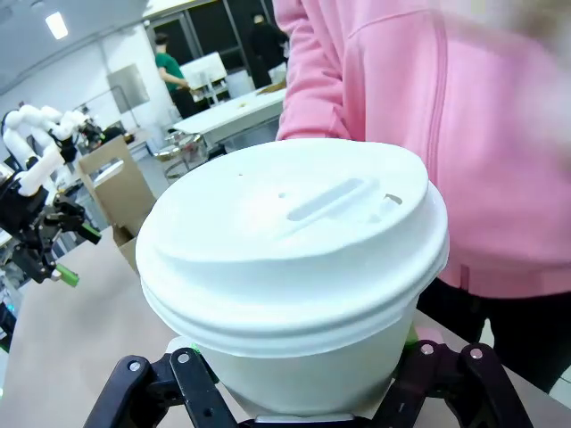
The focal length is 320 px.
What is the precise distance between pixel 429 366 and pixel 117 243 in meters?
0.50

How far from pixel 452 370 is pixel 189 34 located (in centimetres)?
633.7

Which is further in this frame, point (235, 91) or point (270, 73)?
point (235, 91)

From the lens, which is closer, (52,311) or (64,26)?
(52,311)

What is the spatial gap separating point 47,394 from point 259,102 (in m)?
1.53

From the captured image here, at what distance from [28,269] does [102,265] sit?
0.889ft

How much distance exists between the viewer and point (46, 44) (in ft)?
11.04

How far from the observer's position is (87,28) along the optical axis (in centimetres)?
372.6

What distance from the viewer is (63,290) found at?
22.32 inches

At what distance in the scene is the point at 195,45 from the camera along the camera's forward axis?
521.0cm

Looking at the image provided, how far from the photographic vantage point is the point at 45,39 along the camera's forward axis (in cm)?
319.2

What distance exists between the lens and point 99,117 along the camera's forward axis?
478.4cm

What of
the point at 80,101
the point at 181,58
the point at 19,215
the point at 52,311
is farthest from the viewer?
the point at 181,58

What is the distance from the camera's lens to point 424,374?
83 mm

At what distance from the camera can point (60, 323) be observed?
47.0 centimetres

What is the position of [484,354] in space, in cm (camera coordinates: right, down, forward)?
(6.3, 4.2, 8.4)

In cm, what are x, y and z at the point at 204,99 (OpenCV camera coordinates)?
(-120.3, -181.9, 451.1)

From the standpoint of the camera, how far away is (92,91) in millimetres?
4582

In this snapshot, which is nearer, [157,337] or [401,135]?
[401,135]

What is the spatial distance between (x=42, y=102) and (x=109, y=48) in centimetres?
149.0

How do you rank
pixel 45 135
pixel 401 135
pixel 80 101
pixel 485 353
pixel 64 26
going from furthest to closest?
pixel 80 101
pixel 64 26
pixel 45 135
pixel 401 135
pixel 485 353

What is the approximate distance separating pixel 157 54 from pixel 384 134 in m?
4.06

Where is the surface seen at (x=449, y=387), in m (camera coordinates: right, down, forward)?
(0.053, 0.054, 0.086)
